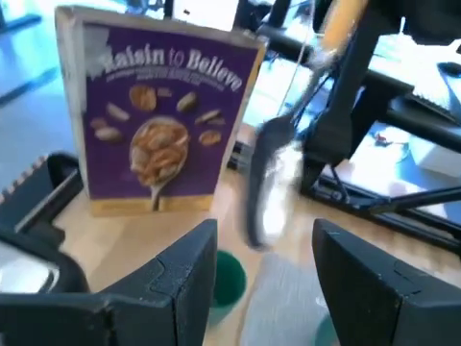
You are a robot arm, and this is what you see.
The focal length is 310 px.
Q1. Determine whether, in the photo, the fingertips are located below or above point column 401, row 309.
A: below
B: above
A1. B

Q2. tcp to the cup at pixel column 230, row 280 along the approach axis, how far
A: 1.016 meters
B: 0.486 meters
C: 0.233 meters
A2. C

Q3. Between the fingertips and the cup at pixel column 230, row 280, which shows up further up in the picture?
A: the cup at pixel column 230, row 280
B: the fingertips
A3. B

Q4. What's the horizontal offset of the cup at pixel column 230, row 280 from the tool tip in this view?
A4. Left by 0.016 meters

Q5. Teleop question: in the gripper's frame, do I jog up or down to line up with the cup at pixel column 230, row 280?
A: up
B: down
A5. B

